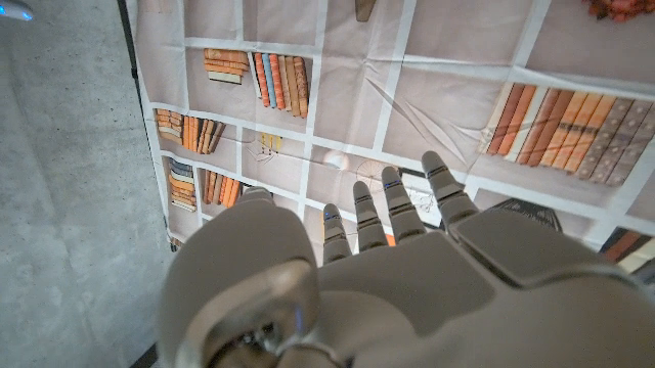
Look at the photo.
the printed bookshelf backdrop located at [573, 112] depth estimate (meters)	0.33
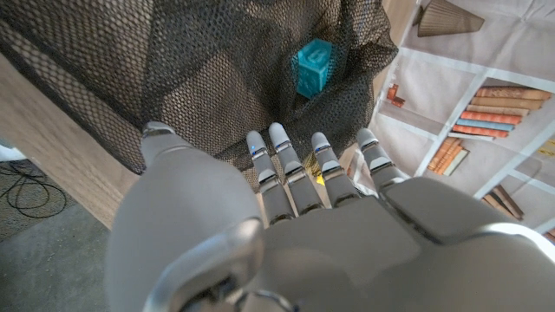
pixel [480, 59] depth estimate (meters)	0.45
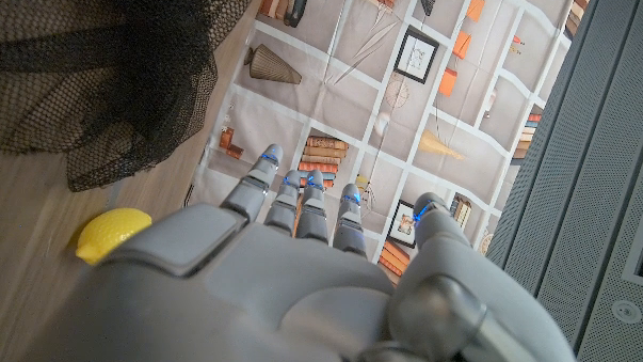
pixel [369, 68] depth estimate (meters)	0.61
